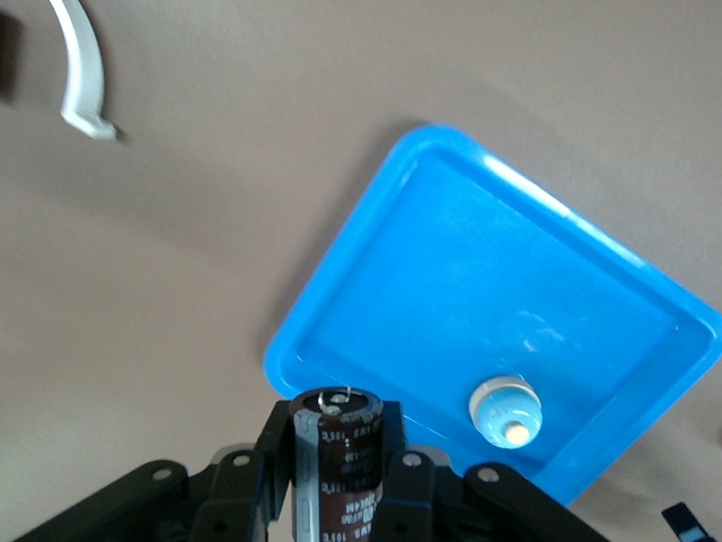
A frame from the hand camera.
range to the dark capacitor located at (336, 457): 12.9 cm.
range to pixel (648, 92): 32.6 cm.
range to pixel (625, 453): 43.9 cm.
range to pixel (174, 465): 11.4 cm.
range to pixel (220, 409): 42.4 cm.
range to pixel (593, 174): 34.7 cm.
